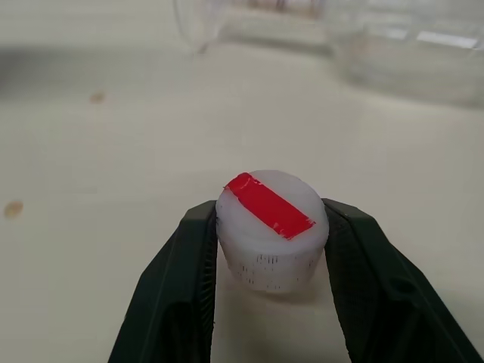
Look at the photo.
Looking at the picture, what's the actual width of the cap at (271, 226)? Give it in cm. Looks like 3.1 centimeters.
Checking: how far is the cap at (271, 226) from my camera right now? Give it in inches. It's roughly 3.2 inches from the lens.
